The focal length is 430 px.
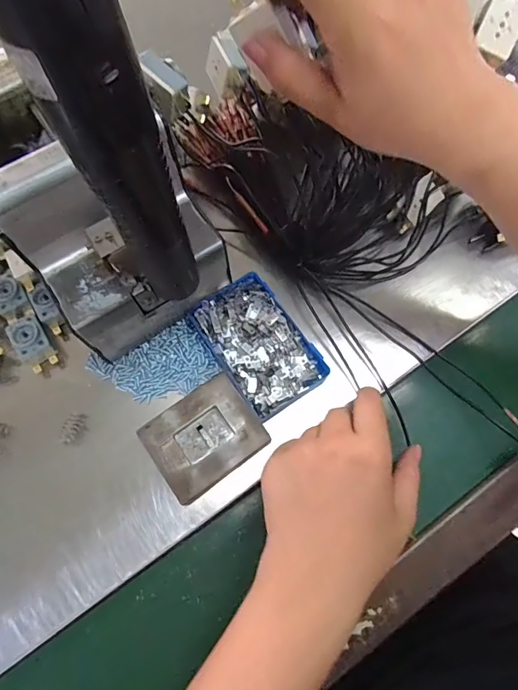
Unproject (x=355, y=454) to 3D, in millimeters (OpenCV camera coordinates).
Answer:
(58, 65, 254)

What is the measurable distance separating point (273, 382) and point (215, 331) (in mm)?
64

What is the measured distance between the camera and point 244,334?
1.172ft

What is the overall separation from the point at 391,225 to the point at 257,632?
33.2 centimetres

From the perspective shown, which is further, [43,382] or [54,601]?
[43,382]

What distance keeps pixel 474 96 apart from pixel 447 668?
0.37m

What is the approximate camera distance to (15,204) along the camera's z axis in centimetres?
25.9

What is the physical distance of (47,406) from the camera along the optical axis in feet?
1.17

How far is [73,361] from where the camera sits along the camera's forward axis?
377 mm

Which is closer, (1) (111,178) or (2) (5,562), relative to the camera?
(1) (111,178)

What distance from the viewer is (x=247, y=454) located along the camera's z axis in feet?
1.02

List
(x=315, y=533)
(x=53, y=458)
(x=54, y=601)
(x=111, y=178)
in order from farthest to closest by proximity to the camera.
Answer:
1. (x=53, y=458)
2. (x=54, y=601)
3. (x=315, y=533)
4. (x=111, y=178)

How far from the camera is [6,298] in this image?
367mm

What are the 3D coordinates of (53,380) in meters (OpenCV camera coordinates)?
(-0.176, 0.031, 0.368)

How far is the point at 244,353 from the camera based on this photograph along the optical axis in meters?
0.35

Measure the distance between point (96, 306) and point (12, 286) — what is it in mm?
129

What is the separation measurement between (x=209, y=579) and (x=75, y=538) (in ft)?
0.35

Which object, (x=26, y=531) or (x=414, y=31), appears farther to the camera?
(x=26, y=531)

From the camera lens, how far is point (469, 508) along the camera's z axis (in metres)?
0.33

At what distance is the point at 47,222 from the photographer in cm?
27.8

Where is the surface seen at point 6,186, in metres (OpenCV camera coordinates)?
(-0.147, -0.093, 0.251)

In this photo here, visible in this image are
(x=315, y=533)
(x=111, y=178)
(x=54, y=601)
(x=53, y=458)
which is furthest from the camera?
(x=53, y=458)

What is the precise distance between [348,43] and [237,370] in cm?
22.8
